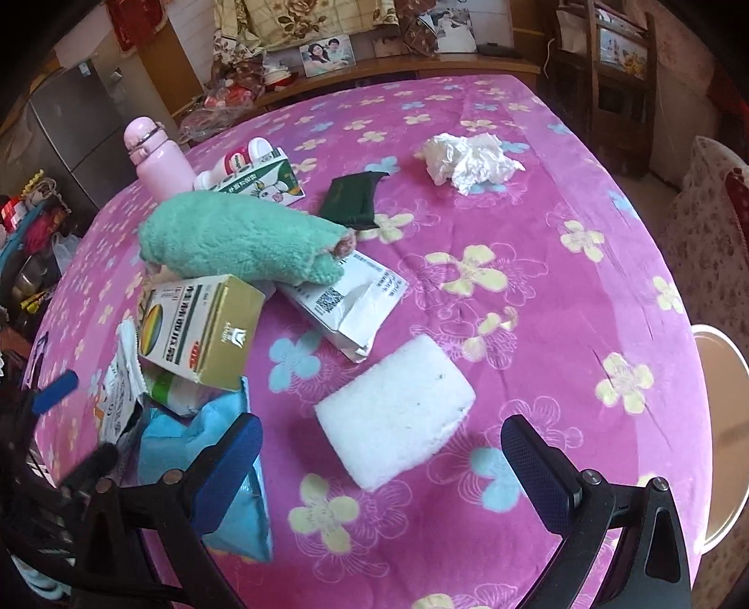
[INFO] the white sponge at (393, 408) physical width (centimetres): 6
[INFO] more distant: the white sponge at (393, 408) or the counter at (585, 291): counter
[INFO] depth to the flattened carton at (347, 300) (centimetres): 15
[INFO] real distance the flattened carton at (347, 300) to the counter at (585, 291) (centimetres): 14
